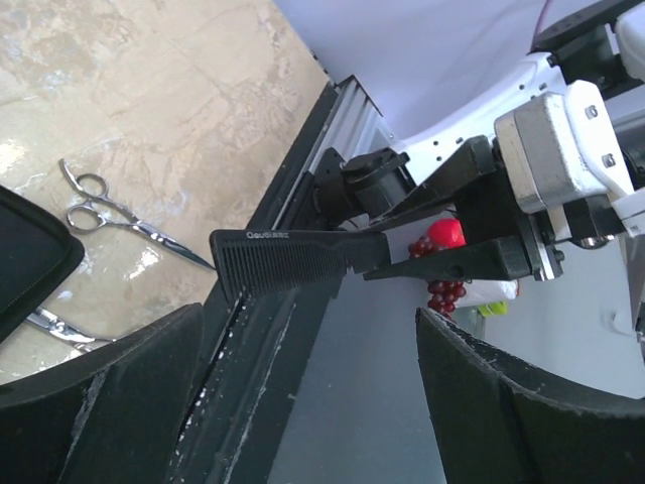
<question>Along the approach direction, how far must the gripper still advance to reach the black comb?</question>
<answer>Close to 3.6 centimeters.</answer>
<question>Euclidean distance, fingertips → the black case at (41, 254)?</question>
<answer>That's about 21.9 centimeters.</answer>
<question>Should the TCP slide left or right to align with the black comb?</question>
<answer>Confirmed: left.</answer>
